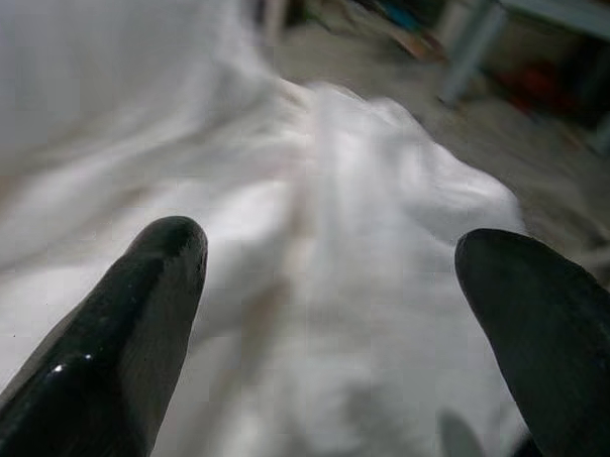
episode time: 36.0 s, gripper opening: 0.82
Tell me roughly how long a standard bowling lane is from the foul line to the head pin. It is about 18.3 metres (60 feet) long.
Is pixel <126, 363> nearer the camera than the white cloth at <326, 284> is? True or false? true
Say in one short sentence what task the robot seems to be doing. The gripper seems to be handling a piece of fabric, perhaps to pick it up or fold it.
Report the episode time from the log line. 36.0 s
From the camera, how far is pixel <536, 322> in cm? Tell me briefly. 7.3 centimetres, roughly.
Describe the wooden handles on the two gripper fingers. No wooden handles are visible; the fingers are dark and smooth.
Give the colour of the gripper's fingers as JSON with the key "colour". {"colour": "black"}
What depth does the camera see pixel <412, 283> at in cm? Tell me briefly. Pixel <412, 283> sits about 16.2 centimetres away.
